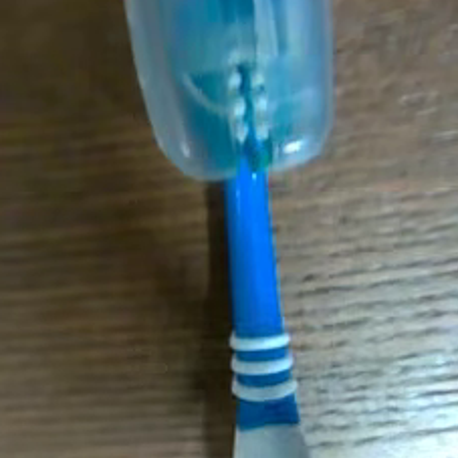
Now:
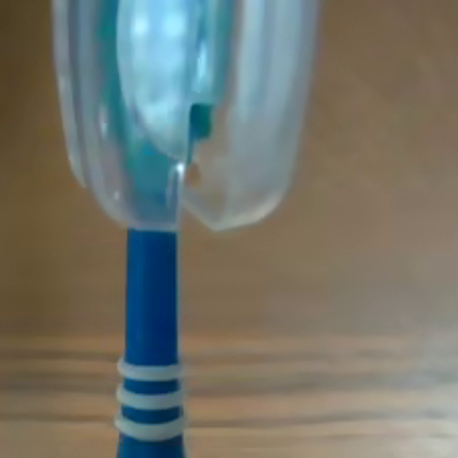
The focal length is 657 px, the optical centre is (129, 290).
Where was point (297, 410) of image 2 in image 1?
out of view
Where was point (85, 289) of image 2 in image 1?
out of view
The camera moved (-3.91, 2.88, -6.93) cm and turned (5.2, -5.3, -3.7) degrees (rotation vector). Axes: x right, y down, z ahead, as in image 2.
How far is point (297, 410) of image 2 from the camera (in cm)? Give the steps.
Same point in image 1: out of view, so can't triangulate
Depth ≈ 19.0 cm
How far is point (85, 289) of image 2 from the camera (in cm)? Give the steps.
Same point in image 1: out of view, so can't triangulate
Depth ≈ 19.2 cm
